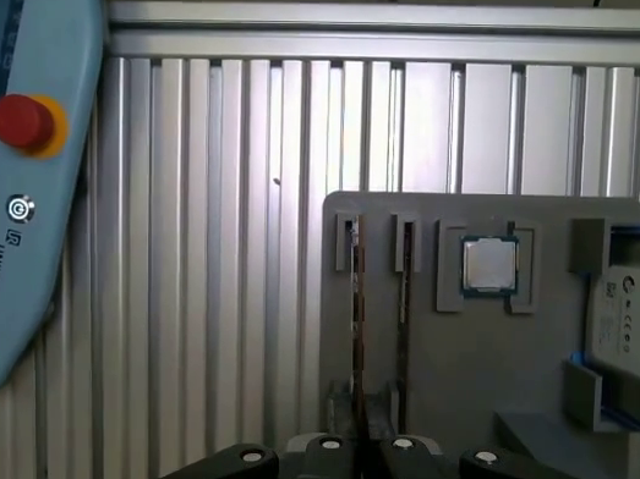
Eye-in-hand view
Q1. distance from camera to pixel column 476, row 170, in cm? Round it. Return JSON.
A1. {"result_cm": 31}

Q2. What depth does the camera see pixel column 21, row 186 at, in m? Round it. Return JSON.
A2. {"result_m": 0.28}

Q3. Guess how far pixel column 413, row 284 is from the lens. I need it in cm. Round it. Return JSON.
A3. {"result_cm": 29}

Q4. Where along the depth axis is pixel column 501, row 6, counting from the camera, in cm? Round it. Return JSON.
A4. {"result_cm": 31}

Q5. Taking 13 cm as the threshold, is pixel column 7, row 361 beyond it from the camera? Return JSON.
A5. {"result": true}

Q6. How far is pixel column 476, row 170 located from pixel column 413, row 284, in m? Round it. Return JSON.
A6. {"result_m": 0.09}

